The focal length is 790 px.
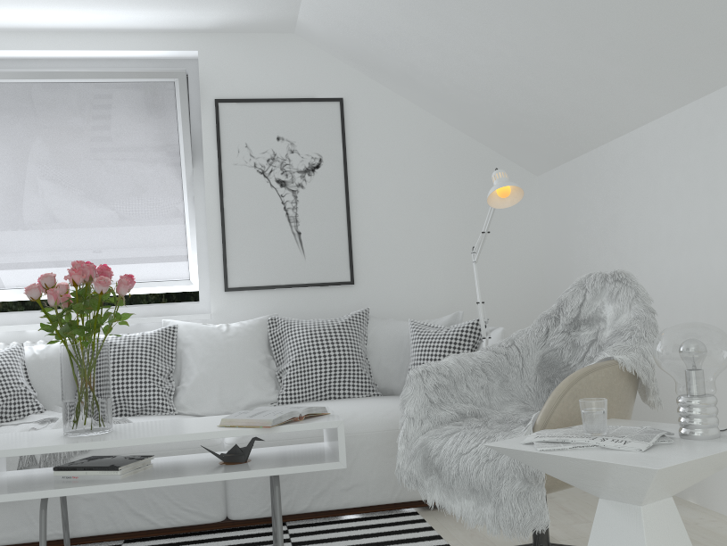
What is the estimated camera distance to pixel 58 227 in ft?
15.0

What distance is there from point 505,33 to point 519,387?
1516 mm

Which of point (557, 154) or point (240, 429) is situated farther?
point (557, 154)

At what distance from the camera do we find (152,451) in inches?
127

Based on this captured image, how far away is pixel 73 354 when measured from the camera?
8.84 ft

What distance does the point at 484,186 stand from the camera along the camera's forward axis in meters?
4.65

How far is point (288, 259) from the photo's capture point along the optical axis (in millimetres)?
4429

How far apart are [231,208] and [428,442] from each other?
227 centimetres

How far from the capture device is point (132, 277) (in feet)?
9.42

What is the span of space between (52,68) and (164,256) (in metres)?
1.21

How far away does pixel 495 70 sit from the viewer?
12.1 feet

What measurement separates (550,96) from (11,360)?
275 centimetres

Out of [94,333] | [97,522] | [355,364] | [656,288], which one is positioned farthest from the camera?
[355,364]

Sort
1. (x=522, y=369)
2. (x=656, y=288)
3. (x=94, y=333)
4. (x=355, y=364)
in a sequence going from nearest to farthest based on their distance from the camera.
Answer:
1. (x=94, y=333)
2. (x=522, y=369)
3. (x=656, y=288)
4. (x=355, y=364)

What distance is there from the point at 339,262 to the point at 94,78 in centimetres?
163

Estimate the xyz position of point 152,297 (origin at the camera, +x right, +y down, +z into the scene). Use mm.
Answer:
(-2262, 264, 8554)

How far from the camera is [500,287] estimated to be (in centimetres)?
463

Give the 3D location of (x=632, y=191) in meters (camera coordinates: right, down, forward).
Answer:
(1.24, -0.38, 3.61)

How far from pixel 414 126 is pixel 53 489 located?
2.89 m

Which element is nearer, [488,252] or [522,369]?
[522,369]

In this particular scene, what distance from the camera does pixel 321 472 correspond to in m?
3.32

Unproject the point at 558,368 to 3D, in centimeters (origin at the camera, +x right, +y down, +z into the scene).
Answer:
(70, 34, 283)

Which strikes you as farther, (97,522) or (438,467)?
(97,522)
